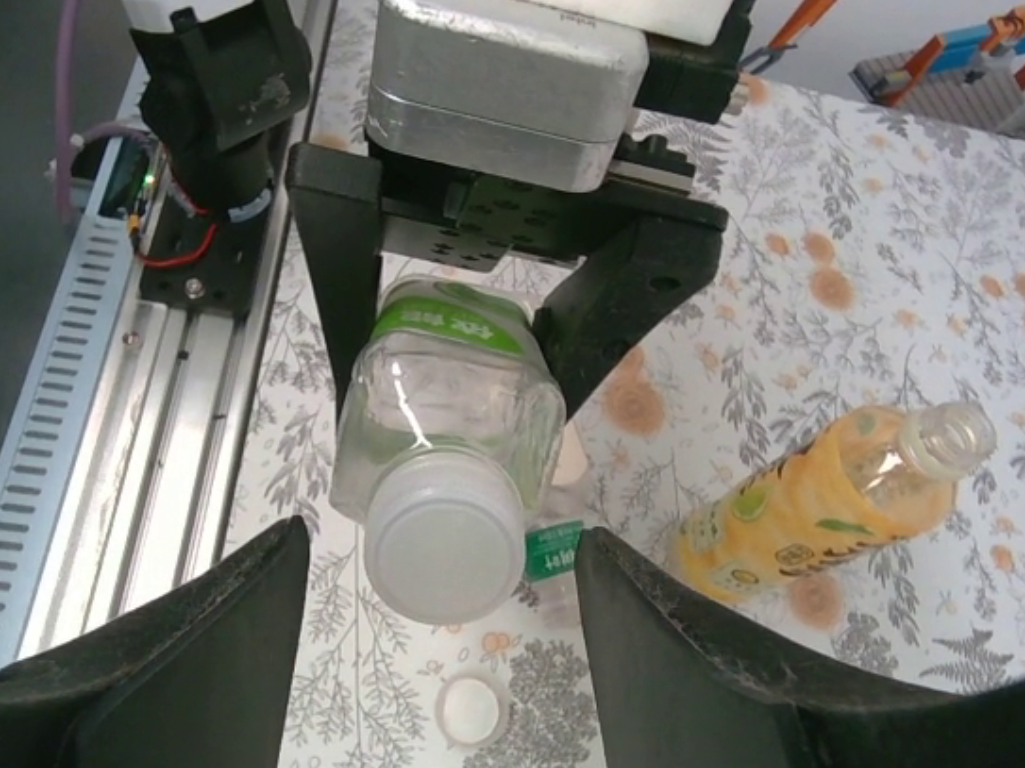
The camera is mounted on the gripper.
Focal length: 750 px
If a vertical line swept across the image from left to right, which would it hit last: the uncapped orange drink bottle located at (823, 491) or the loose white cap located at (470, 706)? the uncapped orange drink bottle
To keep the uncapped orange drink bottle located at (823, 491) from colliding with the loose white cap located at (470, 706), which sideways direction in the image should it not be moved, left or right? left
